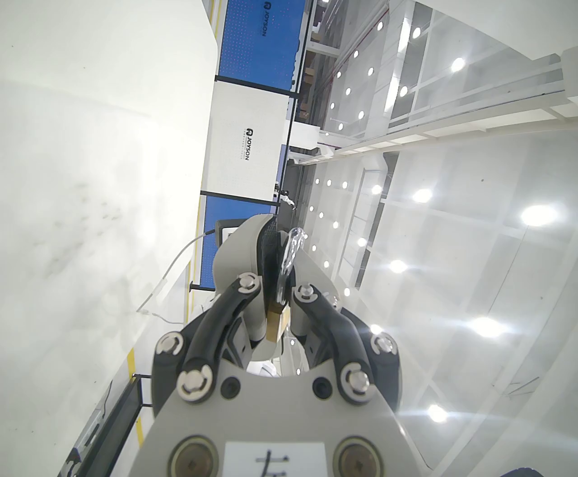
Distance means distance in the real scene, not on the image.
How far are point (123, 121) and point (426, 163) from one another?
5.251 meters

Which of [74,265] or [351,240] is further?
[351,240]

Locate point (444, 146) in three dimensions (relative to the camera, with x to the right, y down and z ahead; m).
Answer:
(3.108, -1.759, 3.937)

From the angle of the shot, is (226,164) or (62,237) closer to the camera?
(62,237)

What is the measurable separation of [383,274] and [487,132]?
3.218 m

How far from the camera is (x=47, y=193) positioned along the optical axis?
0.486 ft

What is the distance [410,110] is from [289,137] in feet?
10.051

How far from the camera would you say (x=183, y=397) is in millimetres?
56

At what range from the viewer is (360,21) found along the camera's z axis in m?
4.932

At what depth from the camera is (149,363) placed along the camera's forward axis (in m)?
2.190

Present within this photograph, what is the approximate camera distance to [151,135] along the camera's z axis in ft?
0.947

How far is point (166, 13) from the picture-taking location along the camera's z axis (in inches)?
9.87

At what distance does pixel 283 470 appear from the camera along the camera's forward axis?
0.045 m

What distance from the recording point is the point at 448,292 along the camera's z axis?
3.785m

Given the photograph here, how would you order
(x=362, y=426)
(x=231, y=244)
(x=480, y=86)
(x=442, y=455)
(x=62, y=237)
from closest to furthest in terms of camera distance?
1. (x=362, y=426)
2. (x=231, y=244)
3. (x=62, y=237)
4. (x=480, y=86)
5. (x=442, y=455)

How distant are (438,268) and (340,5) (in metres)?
6.907

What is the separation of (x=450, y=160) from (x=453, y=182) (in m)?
0.426

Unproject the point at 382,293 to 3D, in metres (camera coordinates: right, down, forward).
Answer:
(2.318, 1.251, 4.861)

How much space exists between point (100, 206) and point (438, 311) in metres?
5.017

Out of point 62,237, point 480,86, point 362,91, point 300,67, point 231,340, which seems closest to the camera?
point 231,340

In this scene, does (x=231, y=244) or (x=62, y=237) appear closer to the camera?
(x=231, y=244)

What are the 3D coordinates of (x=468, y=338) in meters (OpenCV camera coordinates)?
(3.294, 1.752, 3.579)

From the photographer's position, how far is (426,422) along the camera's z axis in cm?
392.4
